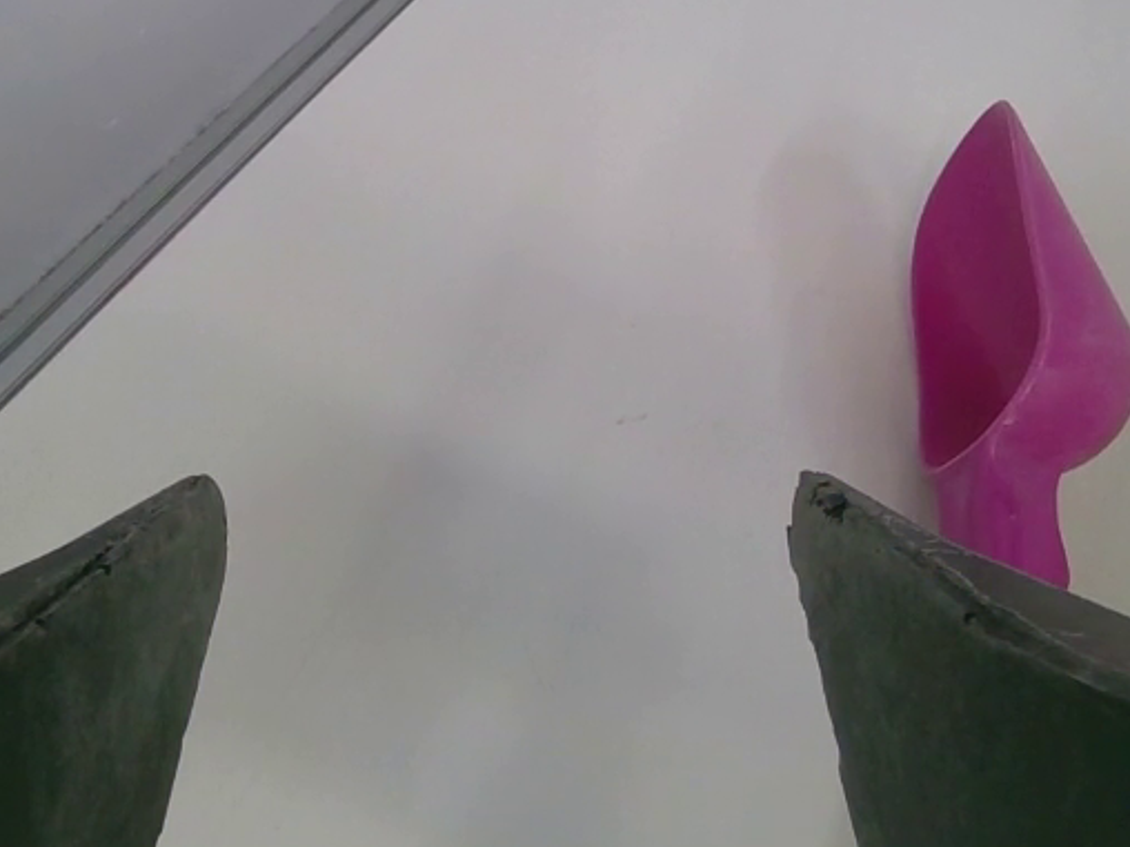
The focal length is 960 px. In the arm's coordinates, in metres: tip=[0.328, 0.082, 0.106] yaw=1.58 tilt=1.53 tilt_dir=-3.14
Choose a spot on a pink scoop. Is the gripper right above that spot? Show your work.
Pink scoop: pixel (1026, 336)
Where the gripper would land: (489, 711)
Gap right in the image: about 0.134 m
Gap up in the image: about 0.078 m
Image right, in the arm's axes = (cos(yaw), sin(yaw)) = (cos(1.58), sin(1.58)) = (-0.009, 1.000)
Image up, in the arm's axes = (-sin(yaw), cos(yaw)) = (-1.000, -0.009)
Move = gap right * image right + gap up * image up = 0.134 * (-0.009, 1.000) + 0.078 * (-1.000, -0.009) = (-0.079, 0.133) m
Target = tip + move = (0.328, 0.082) + (-0.079, 0.133) = (0.249, 0.215) m
Distance to move = sqrt((-0.079)^2 + 0.133^2) = 0.155 m
Lined up (within 0.02 m)? 0.155 >= 0.02, so no
